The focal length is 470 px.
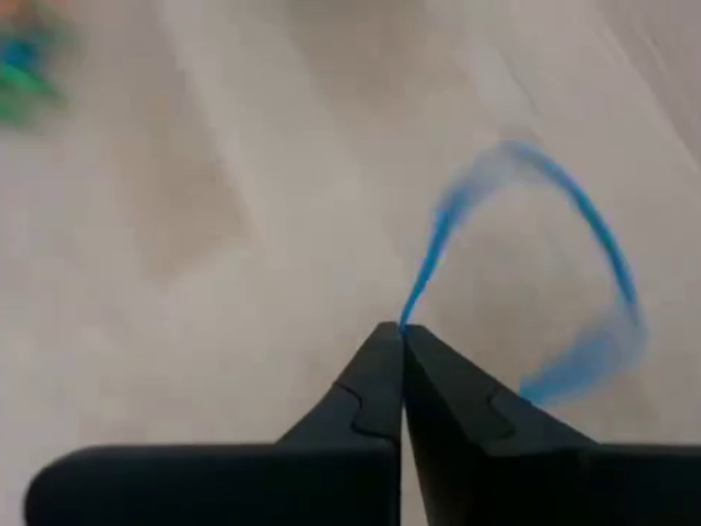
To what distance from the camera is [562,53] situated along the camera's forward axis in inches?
6.31

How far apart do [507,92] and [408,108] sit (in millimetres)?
35

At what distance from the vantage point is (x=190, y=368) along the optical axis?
18.1 centimetres

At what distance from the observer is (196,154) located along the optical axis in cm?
19.4

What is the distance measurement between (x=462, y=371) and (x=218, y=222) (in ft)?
0.431

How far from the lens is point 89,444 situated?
18.8 cm

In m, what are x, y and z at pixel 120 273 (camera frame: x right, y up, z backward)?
(-0.094, -0.005, -0.195)

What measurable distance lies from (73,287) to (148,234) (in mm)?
41

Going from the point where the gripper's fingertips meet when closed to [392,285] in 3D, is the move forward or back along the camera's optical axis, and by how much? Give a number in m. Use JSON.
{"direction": "forward", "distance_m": 0.056}

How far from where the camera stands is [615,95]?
15.4 centimetres

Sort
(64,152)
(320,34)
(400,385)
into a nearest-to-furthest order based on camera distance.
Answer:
(400,385) → (320,34) → (64,152)

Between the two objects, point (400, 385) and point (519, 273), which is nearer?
point (400, 385)

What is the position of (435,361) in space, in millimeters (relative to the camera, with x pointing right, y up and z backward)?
(16, -18, -86)

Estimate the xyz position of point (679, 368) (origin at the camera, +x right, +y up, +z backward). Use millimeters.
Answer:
(98, -32, -138)

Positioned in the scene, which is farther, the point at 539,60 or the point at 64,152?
the point at 64,152

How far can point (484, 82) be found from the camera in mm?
166

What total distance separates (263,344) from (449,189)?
8.7 centimetres

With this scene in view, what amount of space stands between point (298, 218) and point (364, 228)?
1.02 inches

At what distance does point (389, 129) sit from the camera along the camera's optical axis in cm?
17.3

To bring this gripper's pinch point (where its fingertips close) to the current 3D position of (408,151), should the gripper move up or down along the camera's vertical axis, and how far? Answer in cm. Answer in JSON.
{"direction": "up", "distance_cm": 5.9}

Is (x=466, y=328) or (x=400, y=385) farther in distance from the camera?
(x=466, y=328)

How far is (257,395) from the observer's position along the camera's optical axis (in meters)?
0.172

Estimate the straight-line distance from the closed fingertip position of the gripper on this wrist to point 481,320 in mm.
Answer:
56

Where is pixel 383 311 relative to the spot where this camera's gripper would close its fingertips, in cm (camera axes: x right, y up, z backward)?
(-0.1, 0.2, -5.5)

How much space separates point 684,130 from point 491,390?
0.127 m

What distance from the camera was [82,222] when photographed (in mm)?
204

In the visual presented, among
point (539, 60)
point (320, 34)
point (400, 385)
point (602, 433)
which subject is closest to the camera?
point (400, 385)
